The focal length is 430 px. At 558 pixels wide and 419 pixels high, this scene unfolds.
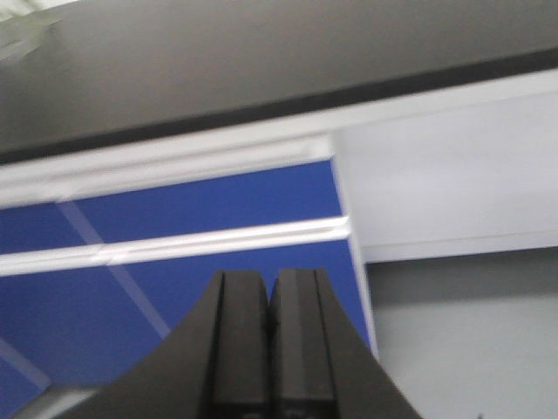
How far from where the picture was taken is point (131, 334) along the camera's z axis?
33.49 inches

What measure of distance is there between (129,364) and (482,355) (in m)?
0.807

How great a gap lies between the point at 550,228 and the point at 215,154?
957mm

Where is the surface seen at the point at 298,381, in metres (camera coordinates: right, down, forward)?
(0.005, 0.034, 0.078)

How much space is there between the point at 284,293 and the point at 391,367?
1071 millimetres

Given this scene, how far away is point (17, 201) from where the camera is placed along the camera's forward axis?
625 millimetres

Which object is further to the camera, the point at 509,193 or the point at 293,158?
the point at 509,193

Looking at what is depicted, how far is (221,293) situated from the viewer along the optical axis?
0.109 metres

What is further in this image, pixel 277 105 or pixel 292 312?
pixel 277 105

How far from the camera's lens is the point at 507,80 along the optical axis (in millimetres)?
427

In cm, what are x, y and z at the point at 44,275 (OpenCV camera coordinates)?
(-38.1, 14.5, 73.8)

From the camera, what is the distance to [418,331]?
1.105 meters

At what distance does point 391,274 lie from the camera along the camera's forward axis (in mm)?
1246

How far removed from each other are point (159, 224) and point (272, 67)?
0.931 feet

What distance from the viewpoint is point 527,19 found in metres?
0.452

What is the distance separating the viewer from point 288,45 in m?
0.562

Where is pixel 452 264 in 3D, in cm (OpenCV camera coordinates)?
(51.5, 20.9, 121.3)

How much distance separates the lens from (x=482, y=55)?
0.423 m

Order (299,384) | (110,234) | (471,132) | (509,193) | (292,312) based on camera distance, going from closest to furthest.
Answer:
1. (299,384)
2. (292,312)
3. (110,234)
4. (471,132)
5. (509,193)

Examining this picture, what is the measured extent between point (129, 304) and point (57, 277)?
12.9cm

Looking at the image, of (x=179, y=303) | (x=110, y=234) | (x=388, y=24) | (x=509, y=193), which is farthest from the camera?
(x=509, y=193)

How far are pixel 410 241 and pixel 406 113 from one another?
2.550 ft

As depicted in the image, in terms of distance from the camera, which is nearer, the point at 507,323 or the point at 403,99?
the point at 403,99
